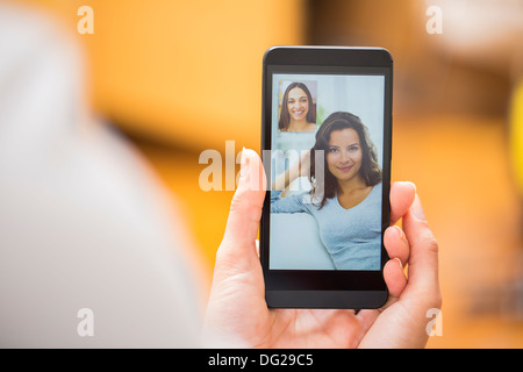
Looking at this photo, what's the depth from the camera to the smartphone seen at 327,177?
about 30.0 centimeters
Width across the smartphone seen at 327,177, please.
about 6.5 centimeters
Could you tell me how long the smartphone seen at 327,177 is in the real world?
about 13.7 centimeters
